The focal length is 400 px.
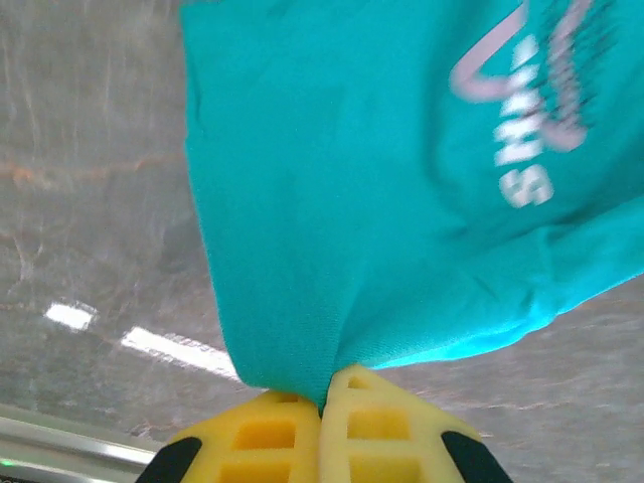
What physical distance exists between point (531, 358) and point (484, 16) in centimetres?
24.6

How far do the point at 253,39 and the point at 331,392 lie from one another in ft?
0.65

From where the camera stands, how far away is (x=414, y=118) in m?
0.23

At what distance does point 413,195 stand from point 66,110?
0.633 feet

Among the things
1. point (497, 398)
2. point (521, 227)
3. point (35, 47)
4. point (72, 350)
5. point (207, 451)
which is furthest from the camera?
point (497, 398)

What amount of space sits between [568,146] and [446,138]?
8.7 centimetres

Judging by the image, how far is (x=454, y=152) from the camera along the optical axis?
0.24 m

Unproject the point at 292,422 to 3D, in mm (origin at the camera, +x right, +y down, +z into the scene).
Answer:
(-4, 32, 70)

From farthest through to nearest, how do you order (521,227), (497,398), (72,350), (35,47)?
(497,398) > (521,227) > (72,350) > (35,47)

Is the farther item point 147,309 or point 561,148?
point 561,148

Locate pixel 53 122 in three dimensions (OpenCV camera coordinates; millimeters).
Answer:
(-137, -63, 204)

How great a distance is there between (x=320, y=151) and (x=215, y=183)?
0.06m

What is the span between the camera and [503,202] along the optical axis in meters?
0.24

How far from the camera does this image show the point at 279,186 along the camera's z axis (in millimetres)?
206

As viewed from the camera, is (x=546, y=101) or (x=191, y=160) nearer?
(x=191, y=160)

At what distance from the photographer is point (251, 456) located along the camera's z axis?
0.06 m

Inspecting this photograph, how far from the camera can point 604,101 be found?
9.99 inches

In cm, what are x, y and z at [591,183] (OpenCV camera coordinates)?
(17.6, -3.8, 25.1)

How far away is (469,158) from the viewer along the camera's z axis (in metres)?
0.24

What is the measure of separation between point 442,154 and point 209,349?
18.4 cm

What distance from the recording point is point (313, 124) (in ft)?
0.71

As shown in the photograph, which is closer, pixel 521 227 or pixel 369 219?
pixel 369 219

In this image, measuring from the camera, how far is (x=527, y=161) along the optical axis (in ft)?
0.82
